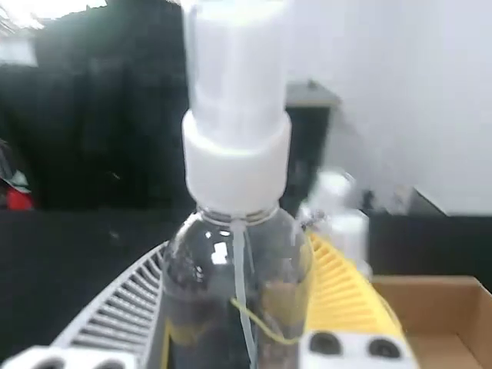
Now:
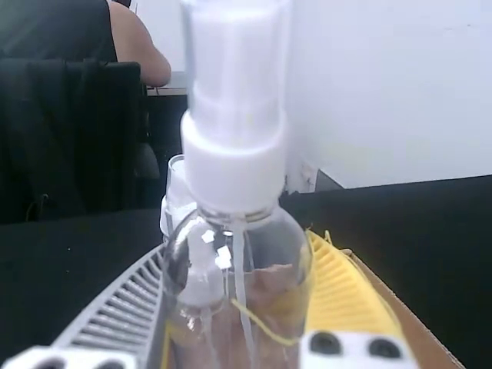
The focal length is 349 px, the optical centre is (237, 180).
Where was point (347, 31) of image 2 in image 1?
[465, 41]
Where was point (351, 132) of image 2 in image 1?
[461, 151]
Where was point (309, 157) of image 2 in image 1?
[406, 175]
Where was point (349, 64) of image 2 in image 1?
[465, 77]
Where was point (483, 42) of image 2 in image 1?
out of view
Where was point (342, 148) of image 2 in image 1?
[448, 168]
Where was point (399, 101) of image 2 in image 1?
out of view
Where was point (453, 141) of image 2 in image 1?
out of view
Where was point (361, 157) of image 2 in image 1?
[471, 179]
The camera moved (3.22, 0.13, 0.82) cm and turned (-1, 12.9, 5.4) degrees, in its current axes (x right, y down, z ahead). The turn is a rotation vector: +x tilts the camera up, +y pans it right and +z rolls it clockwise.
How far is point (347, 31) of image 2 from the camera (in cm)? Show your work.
In image 1: (465, 41)
Lens distortion: small
With the camera's turn undone = (465, 41) rotated by (1, -12.9, -5.4) degrees = (355, 33)
Disparity in x = 355 - 347 = 8 px, too small to triangulate
Estimated depth ~ 120.6 cm
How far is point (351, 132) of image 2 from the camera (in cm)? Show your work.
In image 1: (461, 151)
Lens distortion: small
With the camera's turn undone = (461, 151) rotated by (1, -12.9, -5.4) degrees = (360, 133)
Disparity in x = 360 - 351 = 9 px, too small to triangulate
Estimated depth ~ 126.0 cm
